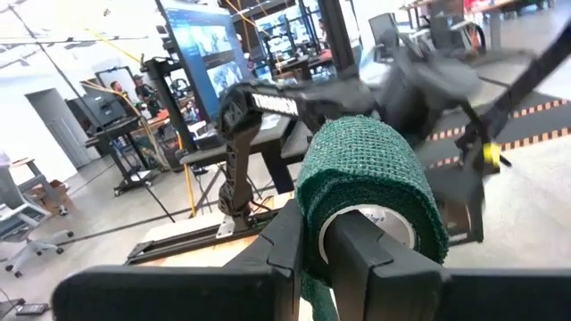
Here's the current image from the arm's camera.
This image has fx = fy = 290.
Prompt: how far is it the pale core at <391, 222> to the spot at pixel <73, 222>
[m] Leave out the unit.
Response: 4.65

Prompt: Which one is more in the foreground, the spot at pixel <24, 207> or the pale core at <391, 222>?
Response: pale core at <391, 222>

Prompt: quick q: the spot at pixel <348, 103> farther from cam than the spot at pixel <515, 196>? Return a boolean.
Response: False

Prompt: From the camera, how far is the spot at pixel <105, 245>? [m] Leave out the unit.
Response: 2.86

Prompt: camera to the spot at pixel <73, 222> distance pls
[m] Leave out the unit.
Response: 3.71

